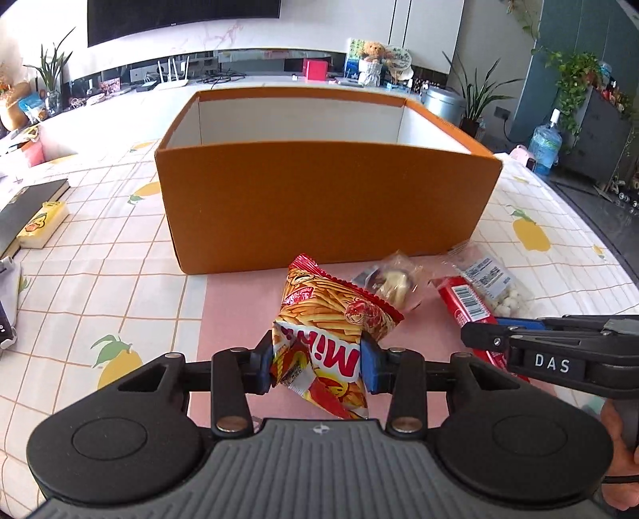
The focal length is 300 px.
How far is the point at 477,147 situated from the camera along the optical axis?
25.8cm

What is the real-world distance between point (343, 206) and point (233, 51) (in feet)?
5.888

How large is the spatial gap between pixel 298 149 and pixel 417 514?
194 mm

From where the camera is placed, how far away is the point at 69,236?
26.2cm

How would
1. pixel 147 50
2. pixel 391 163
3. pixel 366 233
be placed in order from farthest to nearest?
pixel 147 50 → pixel 366 233 → pixel 391 163

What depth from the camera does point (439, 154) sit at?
209mm

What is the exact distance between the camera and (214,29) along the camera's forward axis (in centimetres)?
123.8

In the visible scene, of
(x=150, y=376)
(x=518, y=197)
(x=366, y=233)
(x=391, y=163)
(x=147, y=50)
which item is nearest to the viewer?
(x=150, y=376)

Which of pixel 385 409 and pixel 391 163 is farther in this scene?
pixel 391 163

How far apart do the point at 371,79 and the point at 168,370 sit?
187.9cm

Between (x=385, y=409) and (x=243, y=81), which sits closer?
(x=385, y=409)

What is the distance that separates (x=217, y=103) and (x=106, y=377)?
0.328 meters

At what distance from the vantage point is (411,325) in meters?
0.231

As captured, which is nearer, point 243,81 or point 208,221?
point 208,221

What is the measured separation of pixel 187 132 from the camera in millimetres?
264

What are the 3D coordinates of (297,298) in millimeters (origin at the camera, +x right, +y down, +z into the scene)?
(-11, 15, 145)

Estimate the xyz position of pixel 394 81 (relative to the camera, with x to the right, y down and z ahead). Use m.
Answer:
(0.460, -1.159, 1.561)

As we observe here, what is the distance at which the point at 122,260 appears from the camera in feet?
0.809

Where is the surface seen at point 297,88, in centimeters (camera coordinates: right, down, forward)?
(-3.0, -23.0, 33.3)

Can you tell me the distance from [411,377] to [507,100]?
265.1cm

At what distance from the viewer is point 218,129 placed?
0.345 m

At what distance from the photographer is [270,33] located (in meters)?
1.330

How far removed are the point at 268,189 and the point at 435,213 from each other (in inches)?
5.88
